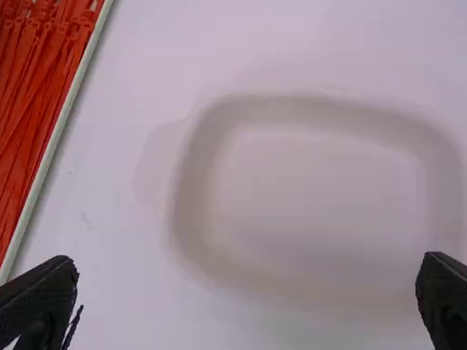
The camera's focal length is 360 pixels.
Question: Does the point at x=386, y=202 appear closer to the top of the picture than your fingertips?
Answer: Yes

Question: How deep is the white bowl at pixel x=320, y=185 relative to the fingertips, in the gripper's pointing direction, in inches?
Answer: Roughly 6.0 inches

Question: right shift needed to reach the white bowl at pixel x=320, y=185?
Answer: Yes

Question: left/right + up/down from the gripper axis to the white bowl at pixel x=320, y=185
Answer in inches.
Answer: Right: 2.0 inches, then down: 2.7 inches

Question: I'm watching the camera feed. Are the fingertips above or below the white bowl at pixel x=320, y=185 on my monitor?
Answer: Below

